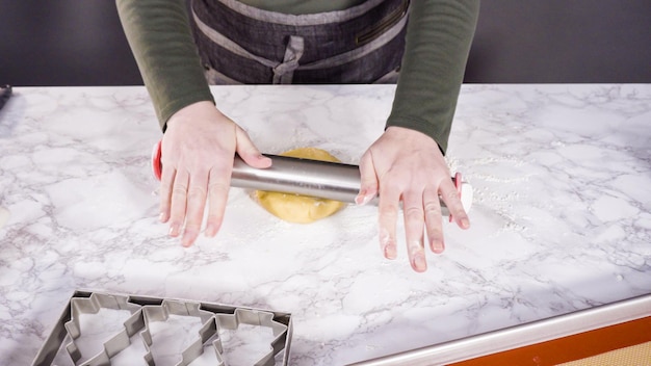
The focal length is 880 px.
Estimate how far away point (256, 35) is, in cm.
143.4
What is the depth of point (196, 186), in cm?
109.6
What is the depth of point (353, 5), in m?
1.42
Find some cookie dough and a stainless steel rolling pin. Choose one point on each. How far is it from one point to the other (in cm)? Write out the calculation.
Cookie dough: pixel (297, 201), depth ≈ 116.0 cm
Stainless steel rolling pin: pixel (308, 179), depth ≈ 111.7 cm
Gap in the image plane ≈ 3.2 cm
Depth gap = 116.0 − 111.7 = 4.3 cm
Distance = √(gap in the image plane² + depth gap²) = √(3.2² + 4.3²) = 5.4 cm
